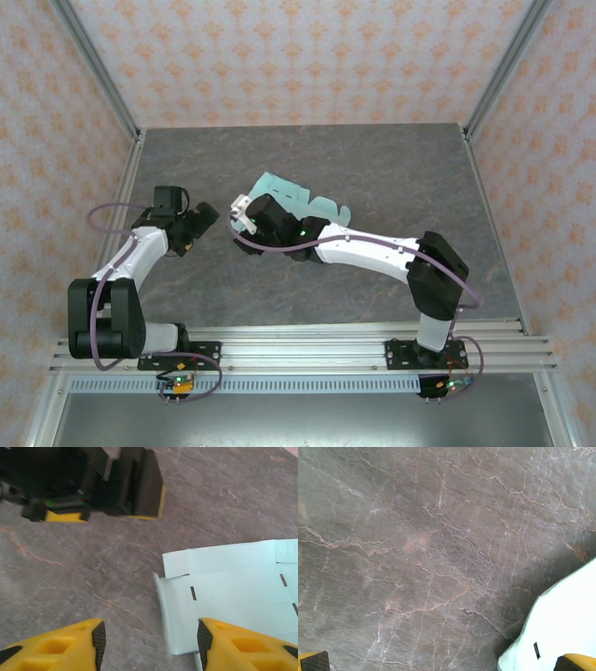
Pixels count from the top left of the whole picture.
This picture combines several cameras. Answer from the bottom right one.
> Relative to my fingertips, how far to the side is the box at pixel column 584, row 618 (cm)?
14.3 centimetres right
> Ignoring left-right and up-down, how far ahead of the fingers along the gripper's pointing direction is the box at pixel column 584, row 618 (cm)?
12.3 centimetres
